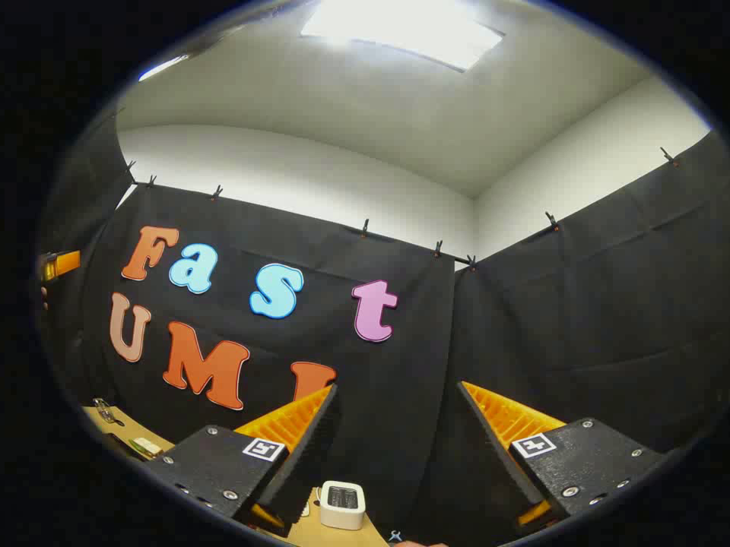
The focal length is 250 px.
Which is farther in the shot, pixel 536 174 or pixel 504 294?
pixel 536 174

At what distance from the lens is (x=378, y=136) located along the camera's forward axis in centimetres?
227.0

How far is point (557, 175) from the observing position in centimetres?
138.9

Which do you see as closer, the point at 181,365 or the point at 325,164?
the point at 181,365

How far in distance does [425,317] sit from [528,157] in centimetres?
222.1

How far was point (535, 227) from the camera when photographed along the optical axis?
1505mm

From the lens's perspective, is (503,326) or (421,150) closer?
(503,326)

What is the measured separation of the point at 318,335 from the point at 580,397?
837mm

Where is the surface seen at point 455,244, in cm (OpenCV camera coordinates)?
(99.9, -39.2, 266.2)

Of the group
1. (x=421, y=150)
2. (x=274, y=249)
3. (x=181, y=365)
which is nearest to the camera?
(x=181, y=365)

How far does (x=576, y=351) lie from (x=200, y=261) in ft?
4.496

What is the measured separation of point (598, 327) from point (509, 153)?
7.571 feet

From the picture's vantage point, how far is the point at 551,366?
48.8cm

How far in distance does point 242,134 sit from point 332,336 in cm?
269.5

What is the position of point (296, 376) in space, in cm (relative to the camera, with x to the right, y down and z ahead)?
(-23.9, 38.7, 76.1)

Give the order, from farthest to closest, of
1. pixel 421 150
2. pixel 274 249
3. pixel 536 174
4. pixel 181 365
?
pixel 421 150, pixel 536 174, pixel 274 249, pixel 181 365

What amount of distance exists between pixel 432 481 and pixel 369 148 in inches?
120.81

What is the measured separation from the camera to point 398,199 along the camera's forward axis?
258.3cm

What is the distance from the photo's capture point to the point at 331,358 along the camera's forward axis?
0.807 metres

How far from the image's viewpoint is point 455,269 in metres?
1.142

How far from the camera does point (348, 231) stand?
110.3 cm

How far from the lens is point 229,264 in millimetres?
927

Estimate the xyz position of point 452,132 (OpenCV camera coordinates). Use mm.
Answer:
(784, -1577, 1961)
